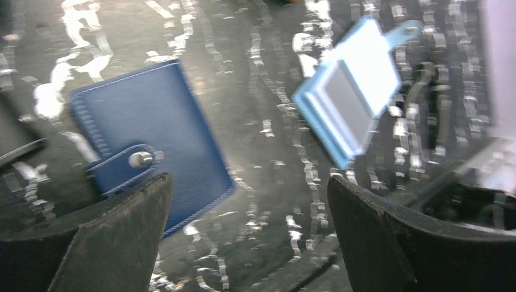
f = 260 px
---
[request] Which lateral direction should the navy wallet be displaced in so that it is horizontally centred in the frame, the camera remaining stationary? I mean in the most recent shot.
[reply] Right
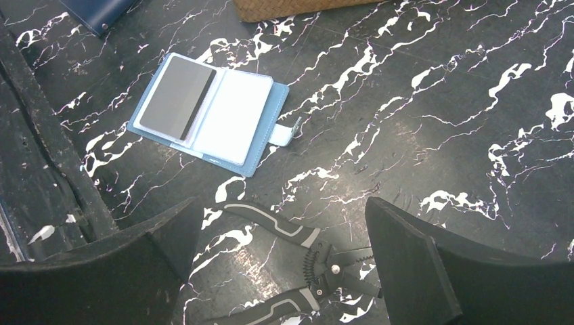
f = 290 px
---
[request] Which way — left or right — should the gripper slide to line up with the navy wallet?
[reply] Left
